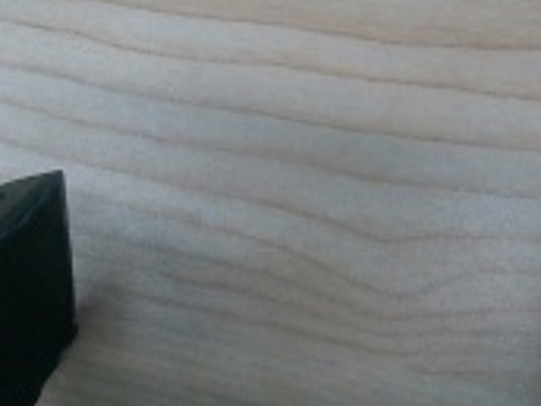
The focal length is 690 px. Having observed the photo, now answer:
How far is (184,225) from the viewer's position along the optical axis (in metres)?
0.11

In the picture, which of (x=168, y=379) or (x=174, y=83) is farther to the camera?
(x=174, y=83)

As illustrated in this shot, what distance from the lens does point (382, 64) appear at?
0.12m

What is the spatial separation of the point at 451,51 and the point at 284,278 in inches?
2.08

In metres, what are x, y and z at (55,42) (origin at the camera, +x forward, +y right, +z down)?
(0.125, -0.040, -0.030)

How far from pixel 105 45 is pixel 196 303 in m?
0.05

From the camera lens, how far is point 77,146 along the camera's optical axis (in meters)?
0.12

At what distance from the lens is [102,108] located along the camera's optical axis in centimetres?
11.8

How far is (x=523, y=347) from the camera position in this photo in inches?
3.89

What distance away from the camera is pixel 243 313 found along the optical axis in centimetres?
10.2

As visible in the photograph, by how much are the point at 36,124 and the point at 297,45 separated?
0.157 feet

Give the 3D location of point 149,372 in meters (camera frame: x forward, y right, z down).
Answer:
(0.098, -0.017, 0.024)

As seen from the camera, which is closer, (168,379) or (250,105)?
(168,379)

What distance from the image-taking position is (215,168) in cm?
11.3

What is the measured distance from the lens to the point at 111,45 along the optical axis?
0.408 feet

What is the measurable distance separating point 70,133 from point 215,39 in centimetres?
3.1

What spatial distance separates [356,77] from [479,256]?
0.04 meters

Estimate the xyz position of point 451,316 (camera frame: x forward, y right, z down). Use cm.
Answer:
(10.1, 2.7, 1.7)

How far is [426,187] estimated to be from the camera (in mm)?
111

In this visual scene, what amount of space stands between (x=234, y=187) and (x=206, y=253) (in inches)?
0.48
